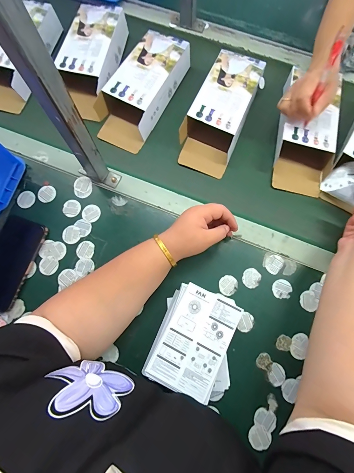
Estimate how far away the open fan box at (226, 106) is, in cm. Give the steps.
Opposite edges: (239, 54), (194, 170)
True size ≈ 25.1 cm
Size in the image = √((239 - 194)² + (170 - 54)²) = 124 px
Focal length ≈ 240 px
Distance = focal length × true size / size in the image = 240 × 25.1 / 124 = 48.6 cm
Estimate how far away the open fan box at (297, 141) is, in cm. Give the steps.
Opposite edges: (300, 68), (282, 191)
True size ≈ 24.1 cm
Size in the image = √((300 - 282)² + (191 - 68)²) = 124 px
Distance = focal length × true size / size in the image = 240 × 24.1 / 124 = 46.6 cm
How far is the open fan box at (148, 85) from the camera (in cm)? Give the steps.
Opposite edges: (171, 36), (108, 143)
True size ≈ 25.8 cm
Size in the image = √((171 - 108)² + (143 - 36)²) = 124 px
Distance = focal length × true size / size in the image = 240 × 25.8 / 124 = 49.9 cm
